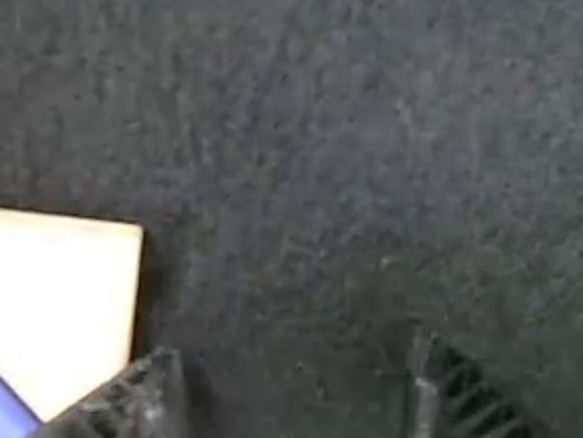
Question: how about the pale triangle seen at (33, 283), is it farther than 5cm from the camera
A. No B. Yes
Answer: B.

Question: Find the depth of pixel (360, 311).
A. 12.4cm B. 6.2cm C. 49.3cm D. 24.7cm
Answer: A.

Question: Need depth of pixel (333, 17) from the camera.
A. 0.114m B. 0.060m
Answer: A.

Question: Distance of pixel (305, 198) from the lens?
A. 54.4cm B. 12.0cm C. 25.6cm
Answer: B.

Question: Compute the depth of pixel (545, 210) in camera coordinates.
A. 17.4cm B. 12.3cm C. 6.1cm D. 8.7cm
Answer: B.

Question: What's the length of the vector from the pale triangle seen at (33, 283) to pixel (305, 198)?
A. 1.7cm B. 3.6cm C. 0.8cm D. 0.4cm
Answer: B.

